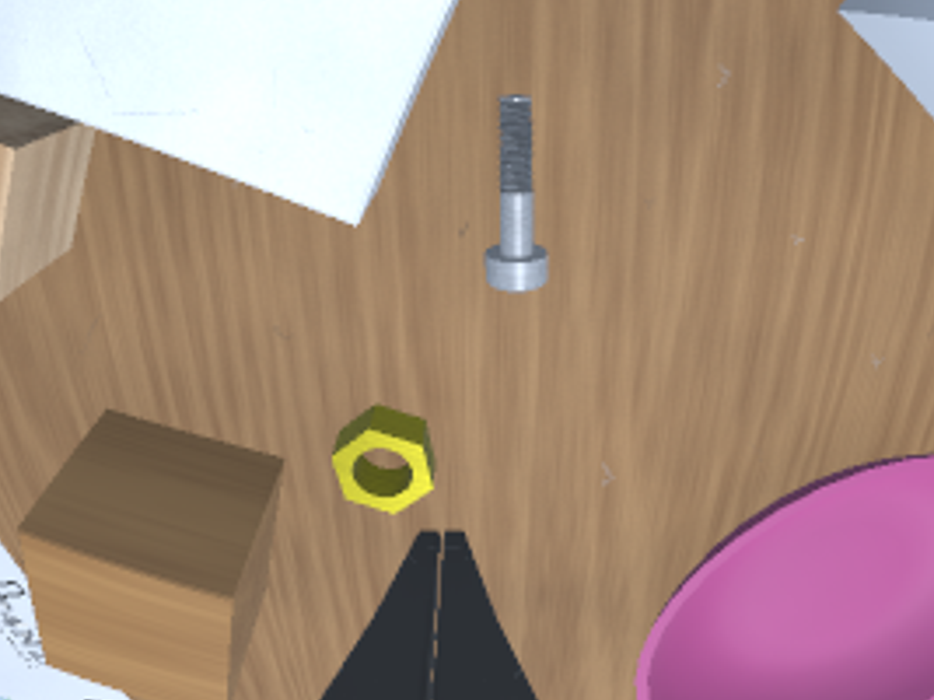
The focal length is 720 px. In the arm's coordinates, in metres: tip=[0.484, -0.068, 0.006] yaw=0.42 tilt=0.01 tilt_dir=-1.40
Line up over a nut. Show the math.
Nut: pixel (376, 477)
Spot straight below the gripper: (446, 473)
Error right in the picture ≈ -0.016 m
Error up in the picture ≈ 0.002 m
Picture right, in the arm's axes = (cos(yaw), sin(yaw)) = (cos(0.42), sin(0.42)) = (0.913, 0.408)
Picture up, in the arm's axes = (-sin(yaw), cos(yaw)) = (-0.408, 0.913)
Move = error right × picture right + error up × picture up = -0.016 × (0.913, 0.408) + 0.002 × (-0.408, 0.913) = (-0.015, -0.005) m
New position = tip + move = (0.484, -0.068) + (-0.015, -0.005) = (0.469, -0.073) m
Distance to move = √((-0.015)² + (-0.005)²) = 0.016 m
Lined up before the move (within 0.02 m)? 0.016 < 0.02, so yes
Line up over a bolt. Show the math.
Bolt: pixel (515, 250)
Spot straight below the gripper: (446, 473)
Error right in the picture ≈ 0.015 m
Error up in the picture ≈ 0.055 m
Picture right, in the arm's axes = (cos(yaw), sin(yaw)) = (cos(0.42), sin(0.42)) = (0.913, 0.408)
Picture up, in the arm's axes = (-sin(yaw), cos(yaw)) = (-0.408, 0.913)
Move = error right × picture right + error up × picture up = 0.015 × (0.913, 0.408) + 0.055 × (-0.408, 0.913) = (-0.009, 0.056) m
New position = tip + move = (0.484, -0.068) + (-0.009, 0.056) = (0.475, -0.012) m
Distance to move = √((-0.009)² + 0.056²) = 0.057 m
Lined up before the move (within 0.02 m)? 0.057 ≥ 0.02, so no
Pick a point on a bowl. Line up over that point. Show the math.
Bowl: pixel (848, 600)
Spot straight below the gripper: (446, 473)
Error right in the picture ≈ 0.109 m
Error up in the picture ≈ -0.047 m
Picture right, in the arm's axes = (cos(yaw), sin(yaw)) = (cos(0.42), sin(0.42)) = (0.913, 0.408)
Picture up, in the arm's axes = (-sin(yaw), cos(yaw)) = (-0.408, 0.913)
Move = error right × picture right + error up × picture up = 0.109 × (0.913, 0.408) + (-0.047) × (-0.408, 0.913) = (0.119, 0.002) m
New position = tip + move = (0.484, -0.068) + (0.119, 0.002) = (0.603, -0.066) m
Distance to move = √(0.119² + 0.002²) = 0.119 m
Lined up before the move (within 0.02 m)? 0.119 ≥ 0.02, so no
